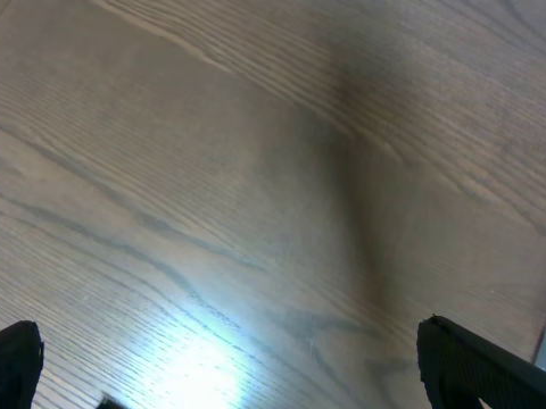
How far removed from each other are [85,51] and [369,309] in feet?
1.478

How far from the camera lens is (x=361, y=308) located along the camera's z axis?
1.354 feet

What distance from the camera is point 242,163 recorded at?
1.402 feet

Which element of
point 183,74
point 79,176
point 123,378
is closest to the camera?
point 123,378

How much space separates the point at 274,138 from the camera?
435 millimetres

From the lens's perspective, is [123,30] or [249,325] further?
[123,30]

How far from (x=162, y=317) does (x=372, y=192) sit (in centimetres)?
27.4

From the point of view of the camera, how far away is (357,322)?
16.15 inches

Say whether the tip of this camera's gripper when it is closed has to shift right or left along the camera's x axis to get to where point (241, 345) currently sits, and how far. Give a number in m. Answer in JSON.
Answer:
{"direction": "left", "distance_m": 0.025}

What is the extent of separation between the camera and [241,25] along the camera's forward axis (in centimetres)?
45.4

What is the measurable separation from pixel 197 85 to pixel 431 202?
305 mm

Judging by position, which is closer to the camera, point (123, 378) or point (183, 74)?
point (123, 378)

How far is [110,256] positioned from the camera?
399mm

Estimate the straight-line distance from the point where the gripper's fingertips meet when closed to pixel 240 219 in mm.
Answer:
324

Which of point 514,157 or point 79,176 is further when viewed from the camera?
point 514,157

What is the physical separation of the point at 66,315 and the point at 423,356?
40.2 centimetres

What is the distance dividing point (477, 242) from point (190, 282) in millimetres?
324

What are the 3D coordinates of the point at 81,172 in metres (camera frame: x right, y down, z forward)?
(-0.222, -0.038, 0.410)

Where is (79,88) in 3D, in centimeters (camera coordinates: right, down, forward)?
(-23.3, -14.0, 42.5)

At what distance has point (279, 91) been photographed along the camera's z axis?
444mm

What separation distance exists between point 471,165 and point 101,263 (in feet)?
1.435

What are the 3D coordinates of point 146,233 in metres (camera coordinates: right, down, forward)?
(-0.143, 0.033, 0.406)

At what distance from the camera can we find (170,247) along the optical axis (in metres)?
0.406

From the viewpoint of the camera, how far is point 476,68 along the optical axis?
18.35 inches

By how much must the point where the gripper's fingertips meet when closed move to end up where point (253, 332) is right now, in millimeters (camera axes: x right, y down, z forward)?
(-13, 105, 305)

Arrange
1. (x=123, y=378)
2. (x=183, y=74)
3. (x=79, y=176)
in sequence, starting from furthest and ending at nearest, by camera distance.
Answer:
(x=183, y=74), (x=79, y=176), (x=123, y=378)

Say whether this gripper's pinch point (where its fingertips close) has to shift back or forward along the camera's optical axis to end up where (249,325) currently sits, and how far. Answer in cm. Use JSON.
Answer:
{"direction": "forward", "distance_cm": 30.6}
